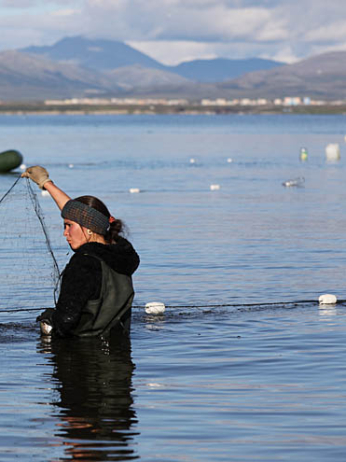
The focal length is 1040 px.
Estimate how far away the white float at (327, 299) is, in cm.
1459.4
